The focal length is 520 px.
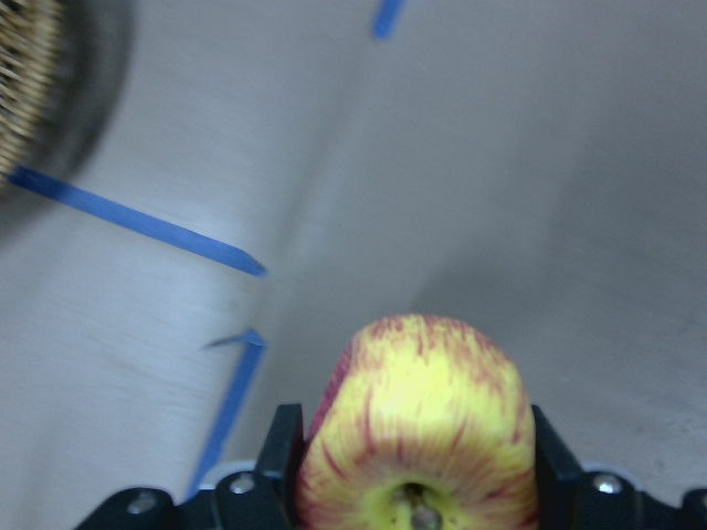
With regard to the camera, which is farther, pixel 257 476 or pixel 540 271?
pixel 540 271

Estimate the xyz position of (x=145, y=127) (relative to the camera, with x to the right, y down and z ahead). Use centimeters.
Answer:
(-10.4, -6.5, 24.5)

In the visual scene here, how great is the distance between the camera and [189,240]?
0.25 metres

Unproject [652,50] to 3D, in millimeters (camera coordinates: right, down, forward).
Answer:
(130, -97, 232)

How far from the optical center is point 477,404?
116 millimetres

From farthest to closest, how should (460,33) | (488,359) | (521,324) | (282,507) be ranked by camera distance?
1. (521,324)
2. (460,33)
3. (488,359)
4. (282,507)

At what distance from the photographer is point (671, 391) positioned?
0.26 metres

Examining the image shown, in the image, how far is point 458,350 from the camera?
12.5cm

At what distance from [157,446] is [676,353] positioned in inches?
10.58

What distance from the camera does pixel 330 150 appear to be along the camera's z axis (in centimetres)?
24.4

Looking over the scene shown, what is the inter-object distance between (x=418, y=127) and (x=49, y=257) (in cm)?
19.2

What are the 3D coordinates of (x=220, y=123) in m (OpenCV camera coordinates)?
(-0.067, -0.067, 0.244)

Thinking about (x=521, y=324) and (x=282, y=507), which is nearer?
(x=282, y=507)

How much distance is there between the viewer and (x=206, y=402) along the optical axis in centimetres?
26.6

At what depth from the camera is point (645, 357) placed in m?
0.26

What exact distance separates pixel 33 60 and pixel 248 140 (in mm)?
95

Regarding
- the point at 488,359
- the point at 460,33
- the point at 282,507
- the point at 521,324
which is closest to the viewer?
the point at 282,507

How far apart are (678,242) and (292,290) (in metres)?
0.19

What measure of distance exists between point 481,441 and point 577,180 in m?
0.17

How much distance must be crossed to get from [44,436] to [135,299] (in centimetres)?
9.2

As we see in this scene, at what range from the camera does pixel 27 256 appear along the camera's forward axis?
0.26 metres

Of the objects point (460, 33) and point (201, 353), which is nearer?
point (460, 33)

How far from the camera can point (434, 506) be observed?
4.77 inches
